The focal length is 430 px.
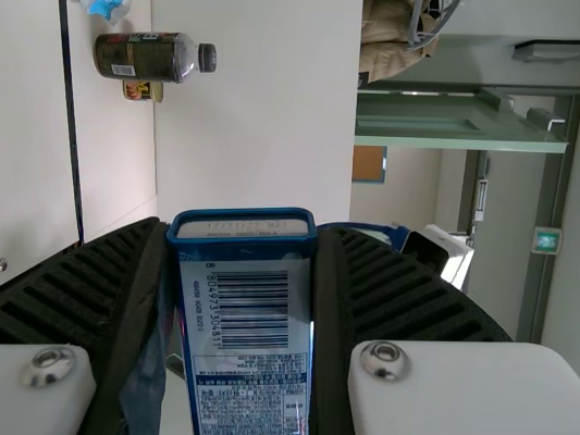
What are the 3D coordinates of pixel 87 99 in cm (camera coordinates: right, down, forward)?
(-27.7, -16.1, 56.1)

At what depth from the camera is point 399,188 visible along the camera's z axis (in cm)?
307.6

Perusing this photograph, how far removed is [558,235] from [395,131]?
59.98 inches

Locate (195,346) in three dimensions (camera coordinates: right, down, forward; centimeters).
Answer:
(-2.7, 3.7, 12.4)

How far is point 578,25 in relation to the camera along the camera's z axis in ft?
7.085

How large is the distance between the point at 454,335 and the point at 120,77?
621 millimetres

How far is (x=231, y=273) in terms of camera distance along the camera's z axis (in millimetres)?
115

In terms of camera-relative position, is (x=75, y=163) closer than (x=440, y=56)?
Yes

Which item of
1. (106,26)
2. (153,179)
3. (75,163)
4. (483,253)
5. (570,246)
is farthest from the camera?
(483,253)

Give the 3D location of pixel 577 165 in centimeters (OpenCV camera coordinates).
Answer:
(164.1, -29.6, 245.2)

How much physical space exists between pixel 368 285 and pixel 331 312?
1.3cm

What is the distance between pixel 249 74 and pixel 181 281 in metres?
0.733

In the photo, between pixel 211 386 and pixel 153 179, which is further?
pixel 153 179

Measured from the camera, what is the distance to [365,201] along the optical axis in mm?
3115

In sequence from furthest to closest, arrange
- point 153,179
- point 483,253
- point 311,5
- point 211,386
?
point 483,253
point 153,179
point 311,5
point 211,386

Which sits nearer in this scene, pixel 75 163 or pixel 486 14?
pixel 75 163

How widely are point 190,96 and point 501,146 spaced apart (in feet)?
4.704

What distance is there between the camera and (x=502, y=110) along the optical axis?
219.7 cm

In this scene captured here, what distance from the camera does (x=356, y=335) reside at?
82mm

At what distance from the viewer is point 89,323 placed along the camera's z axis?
81mm

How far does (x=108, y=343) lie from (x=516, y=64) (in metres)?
2.742

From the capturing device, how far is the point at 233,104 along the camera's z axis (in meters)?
0.803

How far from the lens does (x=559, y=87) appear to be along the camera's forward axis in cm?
236.5
